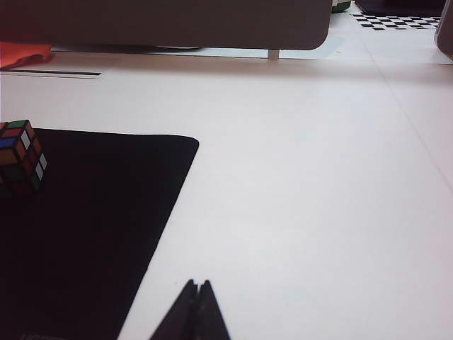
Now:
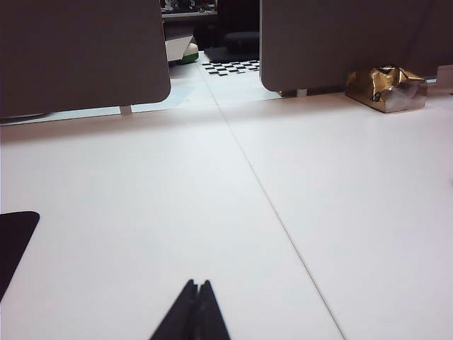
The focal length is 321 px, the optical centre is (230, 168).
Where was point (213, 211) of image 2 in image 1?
[374, 177]
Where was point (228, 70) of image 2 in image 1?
[384, 24]
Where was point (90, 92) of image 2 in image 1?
[245, 31]
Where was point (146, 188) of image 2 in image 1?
[298, 137]
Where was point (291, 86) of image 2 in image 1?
out of view
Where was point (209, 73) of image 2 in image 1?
[362, 25]
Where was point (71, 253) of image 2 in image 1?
[229, 184]
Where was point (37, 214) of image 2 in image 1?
[197, 142]
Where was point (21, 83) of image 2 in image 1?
[184, 14]
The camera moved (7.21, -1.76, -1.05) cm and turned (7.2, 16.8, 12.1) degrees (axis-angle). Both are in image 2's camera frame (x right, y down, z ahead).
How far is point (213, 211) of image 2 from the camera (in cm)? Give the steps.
Match in image 1: (374, 177)
Lens distortion: small
Corrected for the turn = (374, 177) rotated by (-7.2, -16.8, -12.1) degrees = (275, 197)
Shift in x = 275 - 213 = 62 px
Pixels from centre = 275 - 230 = 45 px
Depth = (focal length * move right - pixels from centre * move ahead) / shift = (321 * 7.21 - 45 * (-1.05)) / 62 = (2314.41 - (-47.25)) / 62 = 2361.66 / 62 = 38.1 cm
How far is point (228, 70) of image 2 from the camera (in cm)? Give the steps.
Match in image 1: (384, 24)
Lens distortion: small
Corrected for the turn = (384, 24) rotated by (-7.2, -16.8, -12.1) degrees = (251, 63)
Shift in x = 251 - 228 = 23 px
Pixels from centre = 251 - 230 = 21 px
Depth = (focal length * move right - pixels from centre * move ahead) / shift = (321 * 7.21 - 21 * (-1.05)) / 23 = (2314.41 - (-22.05)) / 23 = 2336.46 / 23 = 101.6 cm
